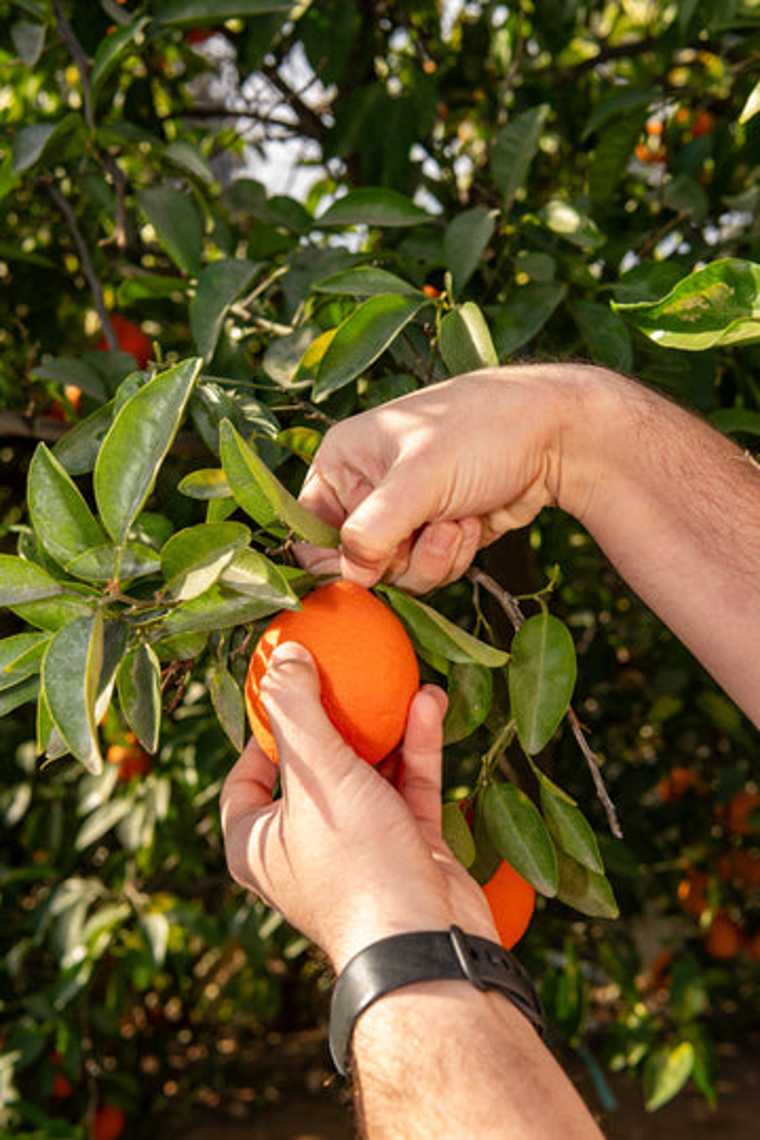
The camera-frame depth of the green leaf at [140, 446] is 0.60 meters.
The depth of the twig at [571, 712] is 0.67 meters.
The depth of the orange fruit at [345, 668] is 0.62 meters.
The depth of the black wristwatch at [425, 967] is 0.58 meters.
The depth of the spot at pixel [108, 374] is 0.83 meters.
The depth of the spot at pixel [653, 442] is 0.74 meters.
